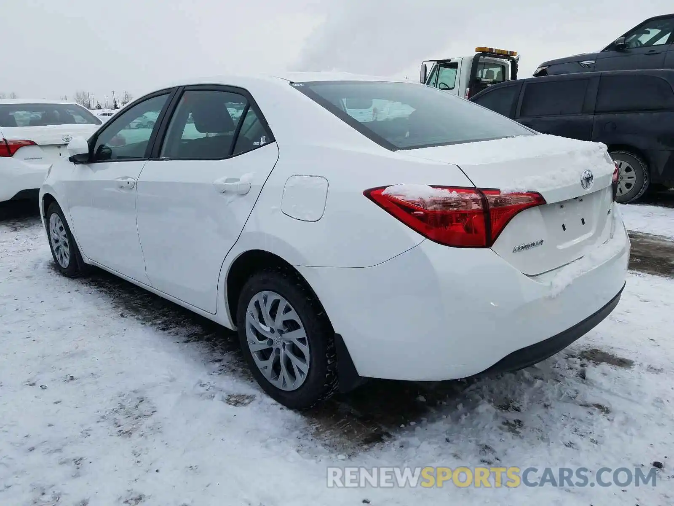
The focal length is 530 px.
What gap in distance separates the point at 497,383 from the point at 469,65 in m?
10.9

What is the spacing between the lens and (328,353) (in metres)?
2.23

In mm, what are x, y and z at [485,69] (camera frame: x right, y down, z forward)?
(3530, -4361, 12547)

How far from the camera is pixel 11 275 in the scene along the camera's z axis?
181 inches

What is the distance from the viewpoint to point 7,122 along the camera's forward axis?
21.5 ft

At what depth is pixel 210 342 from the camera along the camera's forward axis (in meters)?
3.20

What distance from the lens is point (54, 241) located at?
4594mm

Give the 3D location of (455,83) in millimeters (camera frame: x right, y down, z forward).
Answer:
(2752, -3926, 12250)

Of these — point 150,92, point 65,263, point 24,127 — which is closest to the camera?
point 150,92

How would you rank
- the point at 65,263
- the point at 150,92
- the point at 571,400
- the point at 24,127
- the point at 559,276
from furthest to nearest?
1. the point at 24,127
2. the point at 65,263
3. the point at 150,92
4. the point at 571,400
5. the point at 559,276

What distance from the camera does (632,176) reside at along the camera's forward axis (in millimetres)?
6562

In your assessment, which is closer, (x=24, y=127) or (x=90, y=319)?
(x=90, y=319)

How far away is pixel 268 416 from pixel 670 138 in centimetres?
599

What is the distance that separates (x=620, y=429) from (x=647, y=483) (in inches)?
12.6

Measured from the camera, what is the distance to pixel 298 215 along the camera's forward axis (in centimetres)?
216

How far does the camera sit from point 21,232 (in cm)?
627

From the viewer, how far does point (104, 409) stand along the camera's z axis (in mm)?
2502

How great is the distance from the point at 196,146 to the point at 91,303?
1.71 meters

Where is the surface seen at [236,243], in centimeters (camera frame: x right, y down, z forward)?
(-47, -5, 245)

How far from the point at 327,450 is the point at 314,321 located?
530 mm

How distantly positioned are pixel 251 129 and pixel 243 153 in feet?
0.42

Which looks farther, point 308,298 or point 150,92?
point 150,92
